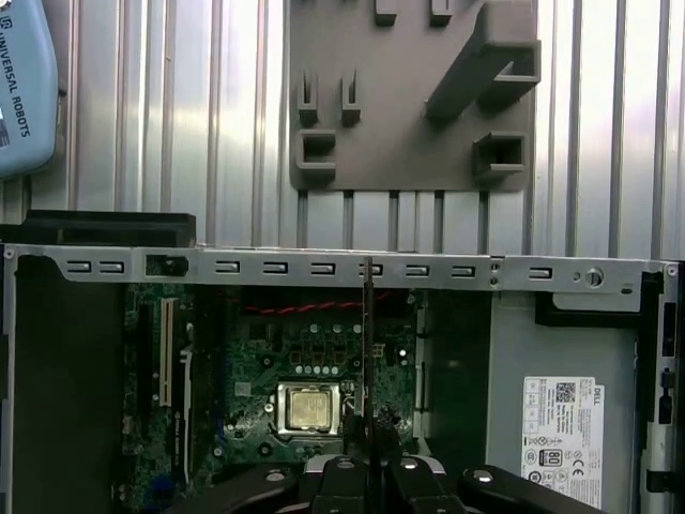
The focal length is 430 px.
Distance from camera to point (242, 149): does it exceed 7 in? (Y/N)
Y
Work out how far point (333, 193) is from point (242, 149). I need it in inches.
3.4 in
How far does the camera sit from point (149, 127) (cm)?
36.2 cm
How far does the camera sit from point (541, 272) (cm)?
20.2 cm
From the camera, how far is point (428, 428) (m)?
0.347 m
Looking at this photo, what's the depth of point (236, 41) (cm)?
36.3 cm
